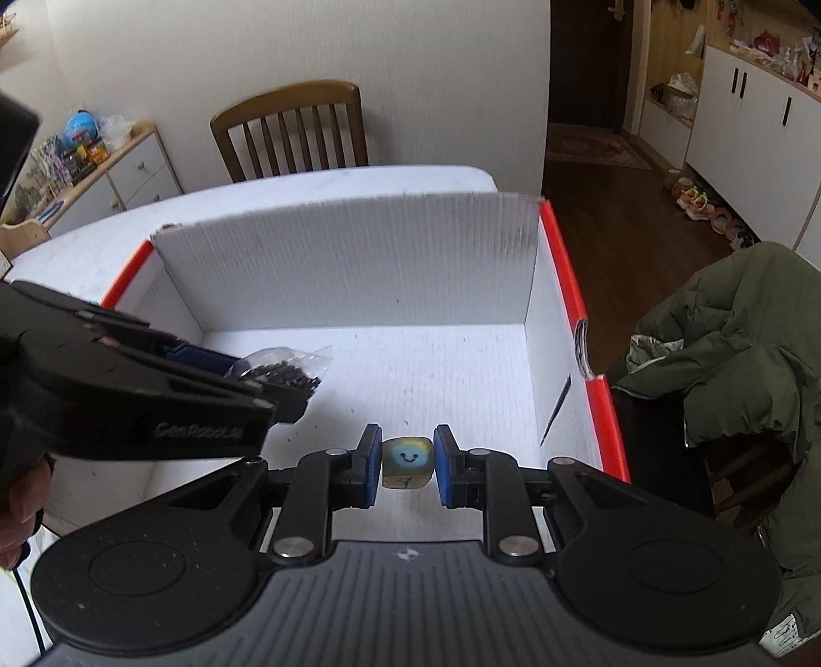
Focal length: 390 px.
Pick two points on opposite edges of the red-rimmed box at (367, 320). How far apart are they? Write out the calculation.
Physical size ≈ 14.2 cm
Opposite edges: (363, 425), (373, 199)
Size in the image = √((373 - 363)² + (425 - 199)²) = 226 px
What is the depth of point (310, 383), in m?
0.20
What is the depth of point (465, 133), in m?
1.06
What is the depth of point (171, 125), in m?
0.97
